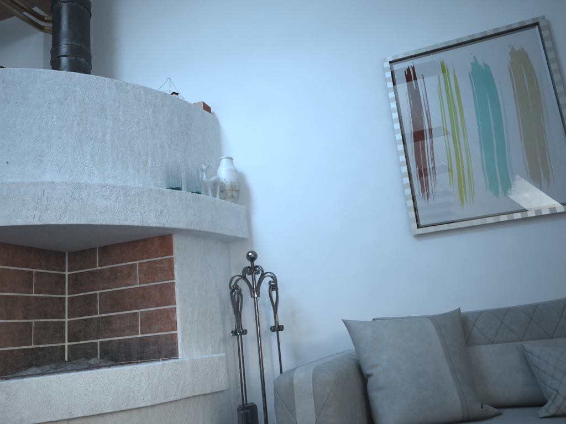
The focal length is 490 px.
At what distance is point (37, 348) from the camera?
2775mm

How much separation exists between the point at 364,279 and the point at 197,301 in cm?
103

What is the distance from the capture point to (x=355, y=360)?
216 centimetres

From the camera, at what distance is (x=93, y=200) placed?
2.53 metres

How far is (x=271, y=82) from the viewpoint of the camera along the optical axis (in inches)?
138

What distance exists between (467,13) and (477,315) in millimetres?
1979

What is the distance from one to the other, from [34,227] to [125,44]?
2.17 metres

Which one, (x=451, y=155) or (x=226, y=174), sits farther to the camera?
(x=226, y=174)

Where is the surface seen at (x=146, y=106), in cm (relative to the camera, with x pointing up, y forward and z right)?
(65, 301, -84)

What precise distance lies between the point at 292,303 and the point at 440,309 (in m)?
0.91

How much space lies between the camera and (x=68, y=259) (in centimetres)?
311

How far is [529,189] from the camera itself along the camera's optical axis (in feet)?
9.09

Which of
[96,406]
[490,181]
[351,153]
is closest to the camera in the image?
[96,406]

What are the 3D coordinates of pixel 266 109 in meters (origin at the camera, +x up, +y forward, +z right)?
(0.73, 3.48, -0.12)

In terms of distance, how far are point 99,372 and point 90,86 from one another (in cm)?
159

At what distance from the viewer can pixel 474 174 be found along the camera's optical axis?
2886mm

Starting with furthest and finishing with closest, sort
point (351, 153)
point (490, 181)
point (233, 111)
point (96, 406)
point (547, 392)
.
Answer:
1. point (233, 111)
2. point (351, 153)
3. point (490, 181)
4. point (96, 406)
5. point (547, 392)

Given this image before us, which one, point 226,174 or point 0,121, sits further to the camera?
point 226,174

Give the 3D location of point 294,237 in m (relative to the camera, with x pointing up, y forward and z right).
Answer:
(-0.17, 3.22, 0.07)

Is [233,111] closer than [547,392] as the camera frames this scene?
No

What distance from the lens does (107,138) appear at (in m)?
2.81

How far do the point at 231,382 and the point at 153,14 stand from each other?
2.93 meters

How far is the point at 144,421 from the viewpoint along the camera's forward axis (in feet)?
8.24
